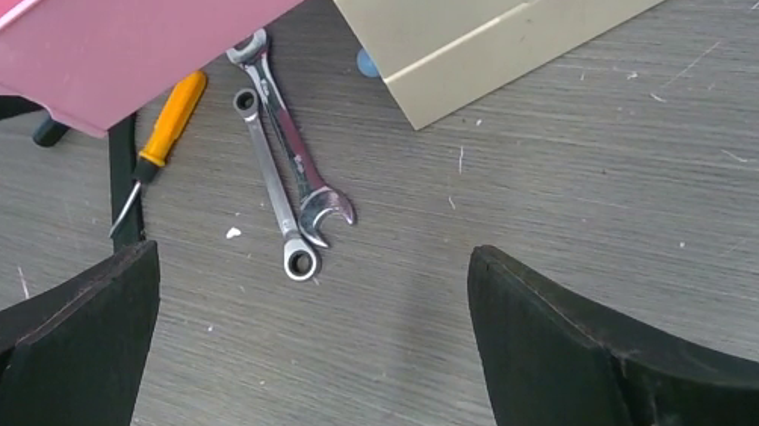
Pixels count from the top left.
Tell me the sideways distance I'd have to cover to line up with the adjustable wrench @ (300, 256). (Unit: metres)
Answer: Left 0.010 m.
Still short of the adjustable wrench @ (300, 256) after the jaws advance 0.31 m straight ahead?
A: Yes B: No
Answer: B: No
